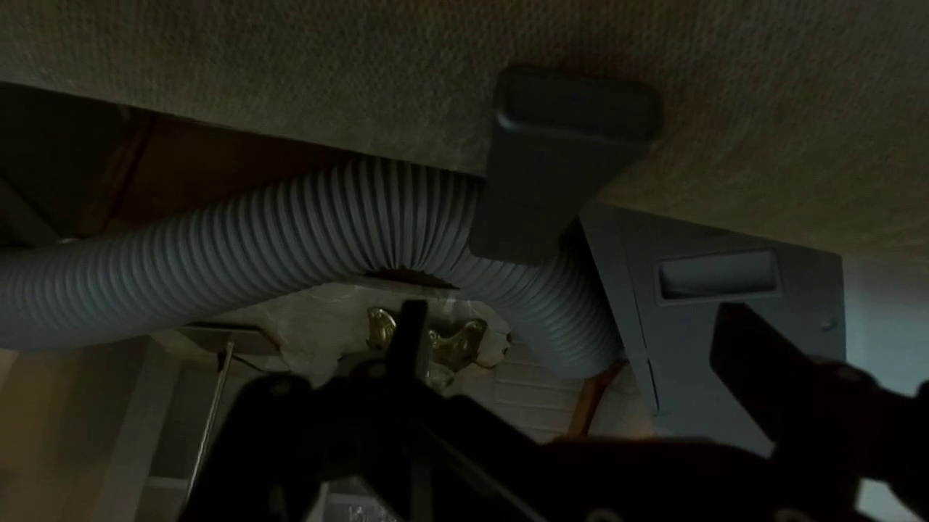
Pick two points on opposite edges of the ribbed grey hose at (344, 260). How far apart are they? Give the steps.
True span ~ 64.7 cm
Endpoints: (51, 246), (588, 273)
Apparent span = sqrt((588 - 51)**2 + (273 - 246)**2) = 538 px
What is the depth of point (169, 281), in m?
0.589
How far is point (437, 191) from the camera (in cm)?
56.5
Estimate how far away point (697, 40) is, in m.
0.181
